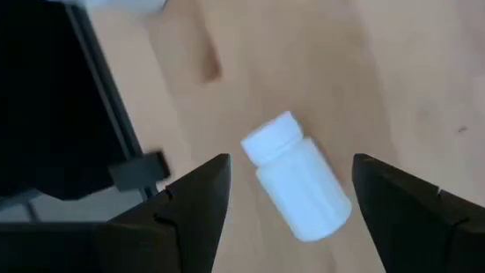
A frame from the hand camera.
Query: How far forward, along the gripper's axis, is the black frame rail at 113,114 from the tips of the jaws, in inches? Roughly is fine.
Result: 5 in
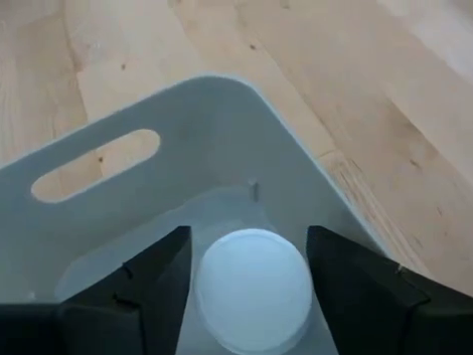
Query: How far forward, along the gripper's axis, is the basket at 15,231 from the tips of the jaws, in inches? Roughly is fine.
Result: 1 in
